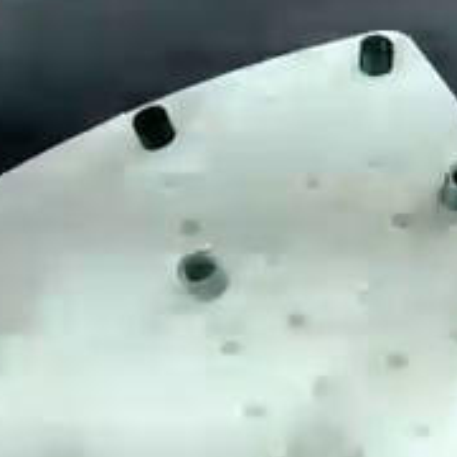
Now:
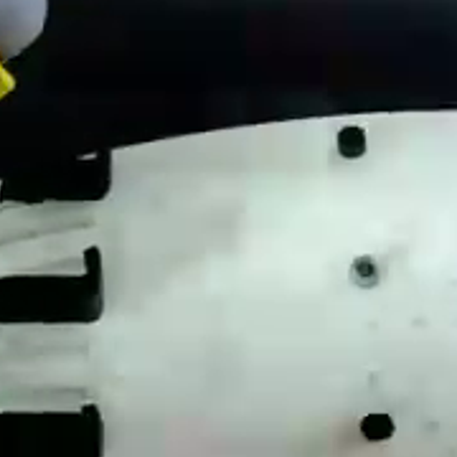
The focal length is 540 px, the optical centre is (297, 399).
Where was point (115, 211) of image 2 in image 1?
out of view
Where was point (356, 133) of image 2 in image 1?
[157, 115]
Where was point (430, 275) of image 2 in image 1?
[292, 254]
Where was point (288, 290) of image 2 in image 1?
[113, 334]
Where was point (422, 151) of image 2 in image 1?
[245, 111]
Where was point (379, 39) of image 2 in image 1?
[171, 17]
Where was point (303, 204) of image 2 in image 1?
[110, 221]
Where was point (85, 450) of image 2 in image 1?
out of view
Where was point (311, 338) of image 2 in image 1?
[157, 388]
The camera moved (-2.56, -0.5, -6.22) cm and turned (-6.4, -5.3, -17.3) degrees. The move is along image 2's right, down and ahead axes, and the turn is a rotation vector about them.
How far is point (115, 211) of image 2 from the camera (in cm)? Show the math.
Match in image 1: out of view, so can't triangulate
Depth by eye ≈ 22.5 cm
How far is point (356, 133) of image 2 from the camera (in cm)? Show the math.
Match in image 1: (157, 115)
Lens distortion: too large to triangulate
Depth by eye ≈ 20.3 cm
